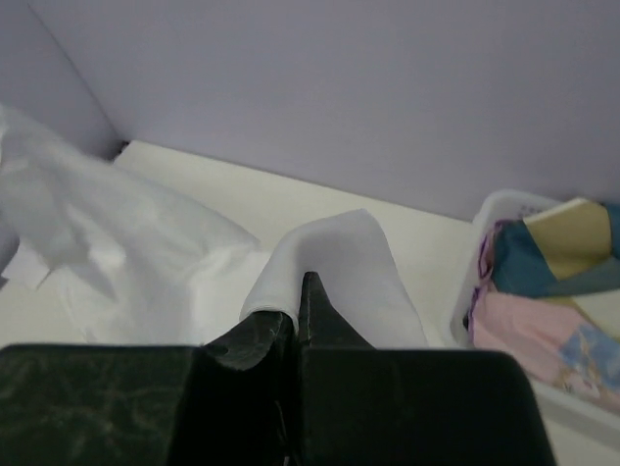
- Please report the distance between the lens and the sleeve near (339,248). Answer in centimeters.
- 17.2 centimeters
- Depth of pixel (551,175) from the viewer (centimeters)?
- 50.8 centimeters
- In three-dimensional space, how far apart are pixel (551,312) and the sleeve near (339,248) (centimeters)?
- 45.1 centimeters
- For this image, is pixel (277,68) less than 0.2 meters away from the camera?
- no
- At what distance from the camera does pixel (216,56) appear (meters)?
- 0.592 meters
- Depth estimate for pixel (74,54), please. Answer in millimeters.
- 743 millimeters
